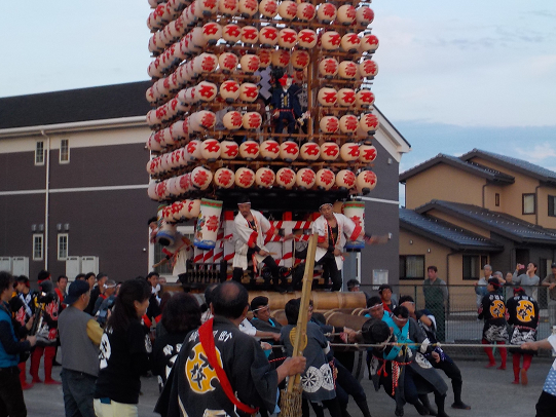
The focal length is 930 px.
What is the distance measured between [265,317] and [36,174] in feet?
89.4

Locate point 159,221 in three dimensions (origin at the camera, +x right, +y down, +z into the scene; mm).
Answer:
(-2624, 283, 20786)

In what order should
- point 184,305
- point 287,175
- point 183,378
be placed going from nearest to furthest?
1. point 183,378
2. point 184,305
3. point 287,175

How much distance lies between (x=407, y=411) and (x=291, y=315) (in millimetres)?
3192

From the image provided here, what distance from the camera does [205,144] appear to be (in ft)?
55.2

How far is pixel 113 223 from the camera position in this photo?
115 ft

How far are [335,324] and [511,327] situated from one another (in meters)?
4.96

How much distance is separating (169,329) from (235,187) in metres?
9.09

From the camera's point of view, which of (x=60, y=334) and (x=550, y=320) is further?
(x=550, y=320)

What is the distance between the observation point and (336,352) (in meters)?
13.9

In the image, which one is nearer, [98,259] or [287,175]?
[287,175]

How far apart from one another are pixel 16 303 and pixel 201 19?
21.8 ft

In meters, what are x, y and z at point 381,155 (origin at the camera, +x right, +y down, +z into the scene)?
(4.35, -2.22, 39.11)

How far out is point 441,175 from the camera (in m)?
46.2

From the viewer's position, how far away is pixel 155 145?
20602mm

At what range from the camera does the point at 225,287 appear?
607 centimetres

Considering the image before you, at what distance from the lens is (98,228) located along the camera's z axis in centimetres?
3530

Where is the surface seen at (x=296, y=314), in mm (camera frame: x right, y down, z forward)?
(225, 1292, 11419)

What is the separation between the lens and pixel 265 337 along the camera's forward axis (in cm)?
1101

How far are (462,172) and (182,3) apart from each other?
94.3ft

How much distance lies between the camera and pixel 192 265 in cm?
1939

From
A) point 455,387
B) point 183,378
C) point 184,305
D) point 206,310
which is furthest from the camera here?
point 455,387
